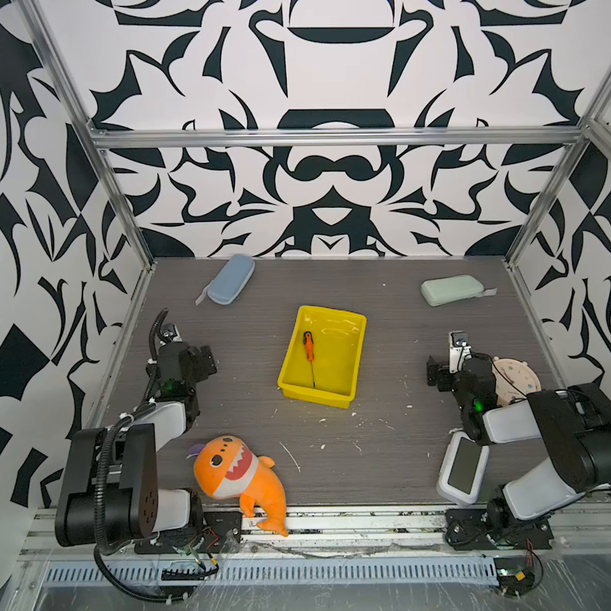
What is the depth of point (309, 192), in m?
1.100
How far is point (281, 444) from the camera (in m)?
0.867
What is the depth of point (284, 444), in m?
0.864
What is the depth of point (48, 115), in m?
0.825
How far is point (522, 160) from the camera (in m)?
1.037
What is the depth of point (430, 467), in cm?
83.8
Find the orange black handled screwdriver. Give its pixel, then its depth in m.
(308, 337), 1.021 m
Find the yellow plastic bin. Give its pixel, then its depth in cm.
(338, 337), 104.7 cm
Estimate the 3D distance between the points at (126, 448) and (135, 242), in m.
0.871
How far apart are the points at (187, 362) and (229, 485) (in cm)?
25.1
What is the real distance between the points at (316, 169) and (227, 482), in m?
0.787
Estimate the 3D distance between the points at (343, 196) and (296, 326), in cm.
40.7
